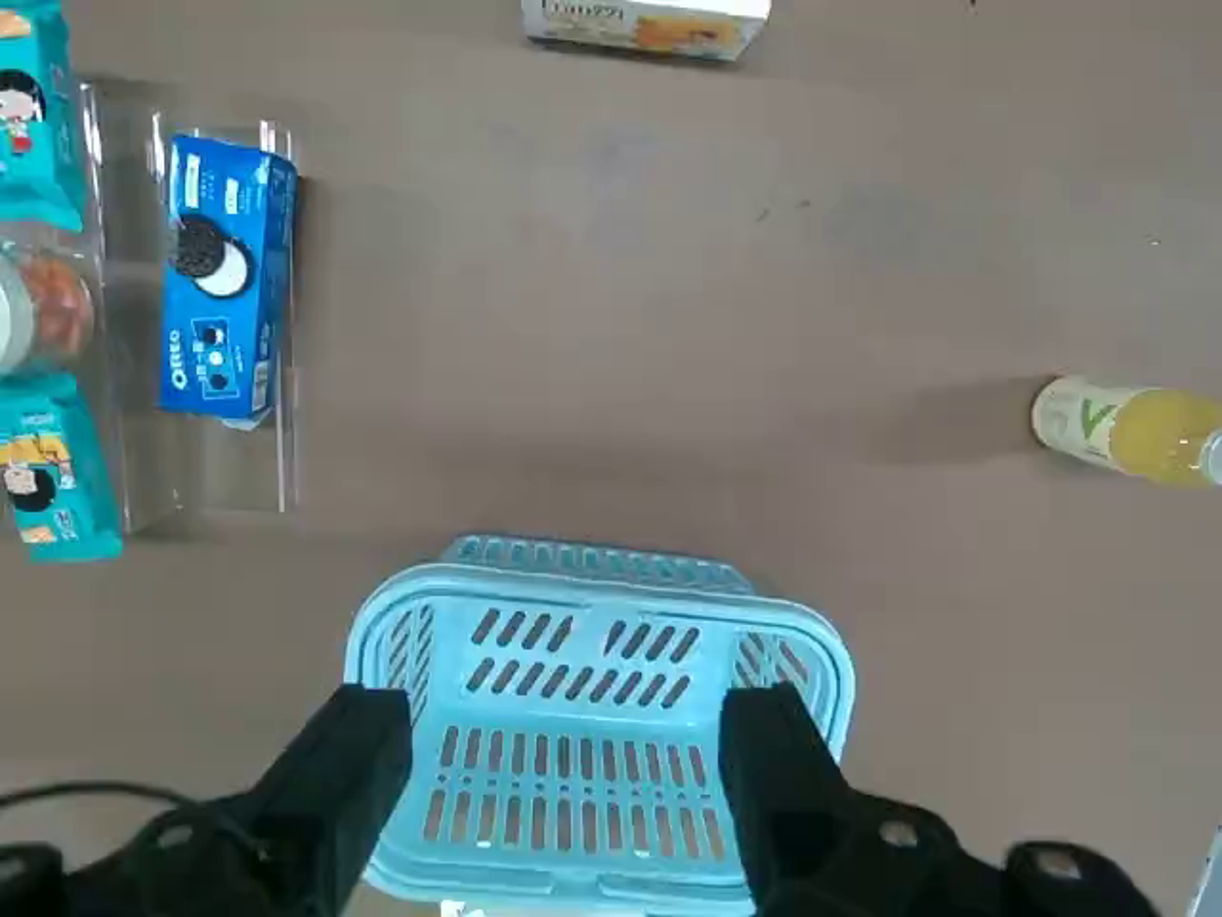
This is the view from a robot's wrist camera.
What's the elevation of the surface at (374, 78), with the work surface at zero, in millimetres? ~0 mm.
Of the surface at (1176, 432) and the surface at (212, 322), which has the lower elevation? The surface at (212, 322).
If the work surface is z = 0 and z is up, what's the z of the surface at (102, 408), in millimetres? ~91 mm.
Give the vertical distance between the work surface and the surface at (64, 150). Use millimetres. ~112 mm.
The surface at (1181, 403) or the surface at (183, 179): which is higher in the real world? The surface at (1181, 403).
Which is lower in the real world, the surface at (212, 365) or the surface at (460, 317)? The surface at (460, 317).
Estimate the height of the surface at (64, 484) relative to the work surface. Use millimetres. ~128 mm.
